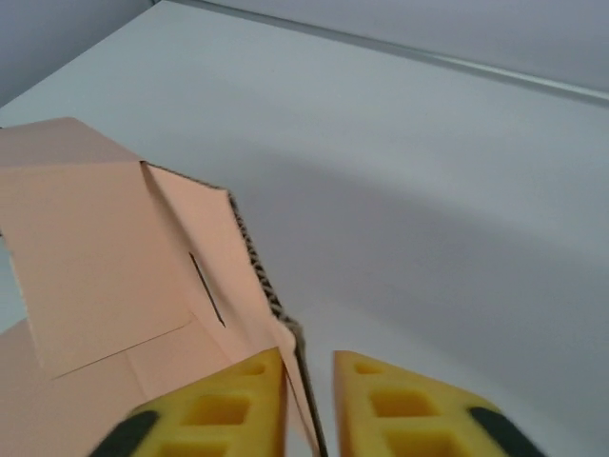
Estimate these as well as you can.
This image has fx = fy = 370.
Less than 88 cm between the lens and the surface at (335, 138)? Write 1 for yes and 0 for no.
1
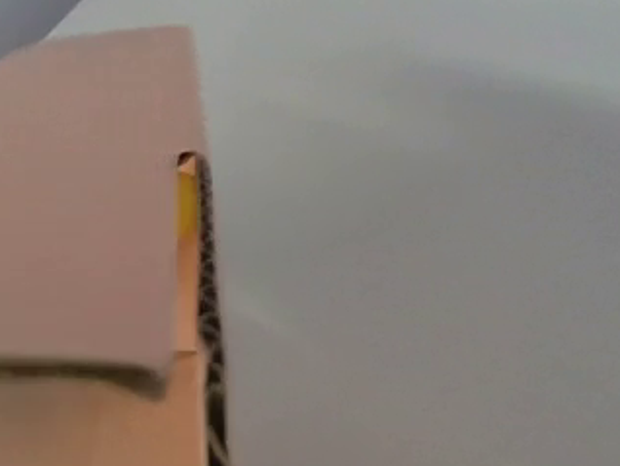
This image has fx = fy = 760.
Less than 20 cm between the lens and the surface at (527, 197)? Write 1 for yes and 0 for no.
0
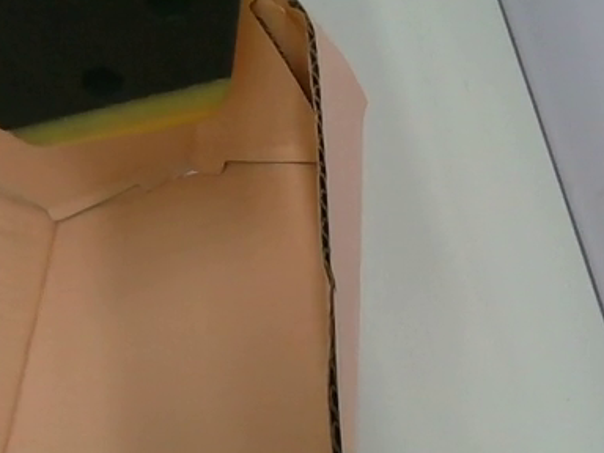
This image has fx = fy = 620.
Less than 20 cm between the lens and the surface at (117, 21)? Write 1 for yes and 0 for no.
1
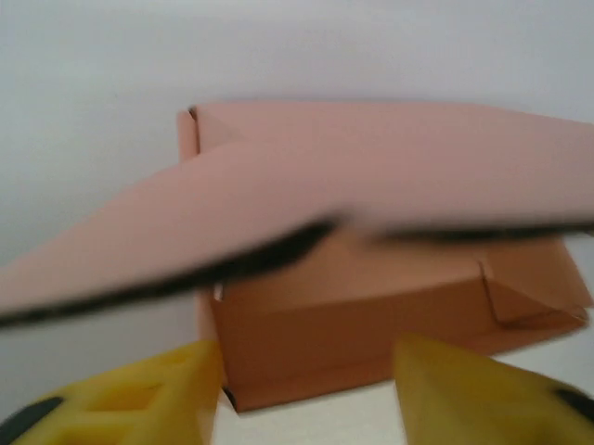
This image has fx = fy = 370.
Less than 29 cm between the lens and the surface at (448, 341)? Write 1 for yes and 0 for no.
1
